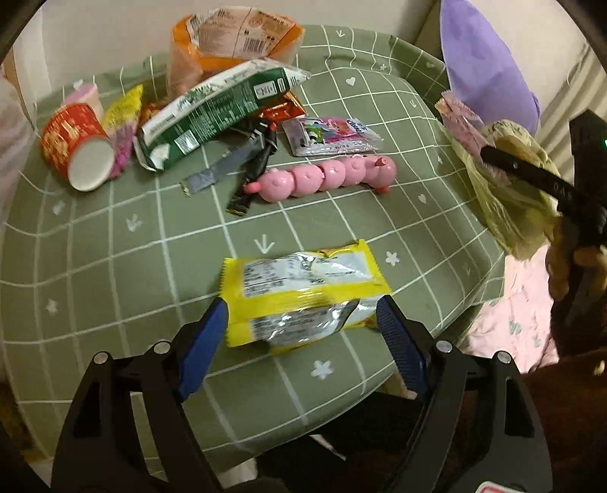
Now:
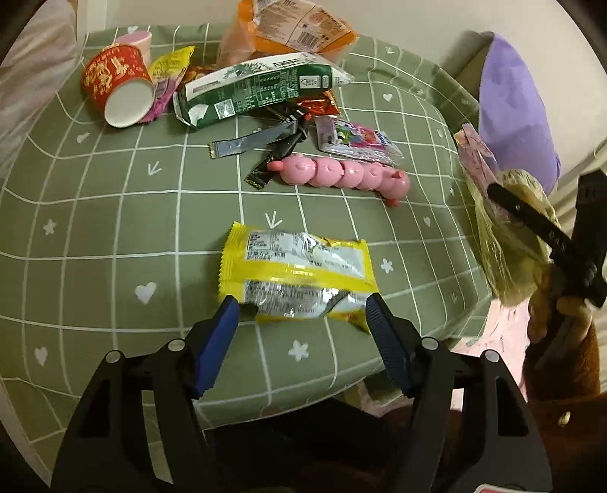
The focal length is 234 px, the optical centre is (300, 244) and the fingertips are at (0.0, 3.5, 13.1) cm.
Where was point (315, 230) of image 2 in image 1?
[310, 244]
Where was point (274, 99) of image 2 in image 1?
[233, 118]
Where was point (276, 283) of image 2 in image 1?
[282, 314]
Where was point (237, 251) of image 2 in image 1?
[235, 291]
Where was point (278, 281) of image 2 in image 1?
[283, 311]
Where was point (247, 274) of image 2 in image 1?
[250, 312]
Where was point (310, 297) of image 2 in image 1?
[319, 317]
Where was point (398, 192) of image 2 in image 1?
[386, 178]
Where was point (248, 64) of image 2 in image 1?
[199, 88]
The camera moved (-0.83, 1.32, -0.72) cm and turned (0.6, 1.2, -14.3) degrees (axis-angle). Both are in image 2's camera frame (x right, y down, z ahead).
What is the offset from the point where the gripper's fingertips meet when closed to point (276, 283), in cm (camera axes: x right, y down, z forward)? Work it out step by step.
In image 1: (282, 314)
Lens distortion: small
With the camera's turn undone = (282, 314) rotated by (-0.6, -1.2, 14.3) degrees = (260, 310)
Shift in y = 310 - 283 = 27 px
Pixels from centre = 310 - 244 = 66 px
Depth = (focal length · move down - pixels from centre · move ahead) / shift = (234 · 1.32 - 66 · (-0.72)) / 27 = (308.88 - (-47.52)) / 27 = 356.4 / 27 = 13.2 cm
Right of the camera = (x - centre x) · depth / focal length = (276 - 300) · 13.2 / 234 = -1.4 cm
Down from the camera = (y - centre y) · depth / focal length = (283 - 244) · 13.2 / 234 = 2.2 cm
From the fingertips = (right, down, depth) - fingertips = (-1.4, 2.2, 13.2) - (0.0, 3.5, 13.1) = (-1.4, -1.3, 0.1) cm
Between the fingers? maybe
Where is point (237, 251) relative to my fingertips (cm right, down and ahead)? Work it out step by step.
In image 1: (235, 291)
Lens distortion: small
With the camera's turn undone = (235, 291) rotated by (-0.6, -1.2, 14.3) degrees = (220, 276)
Shift in y = 276 - 251 = 25 px
Pixels from centre = 276 - 244 = 32 px
Depth = (focal length · move down - pixels from centre · move ahead) / shift = (234 · 1.32 - 32 · (-0.72)) / 25 = (308.88 - (-23.04)) / 25 = 331.92 / 25 = 13.3 cm
Right of the camera ≈ -3.7 cm
Down from the camera ≈ 0.5 cm
From the fingertips = (right, down, depth) - fingertips = (-3.7, 0.5, 13.3) - (0.0, 3.5, 13.1) = (-3.7, -3.0, 0.2) cm
Between the fingers? no
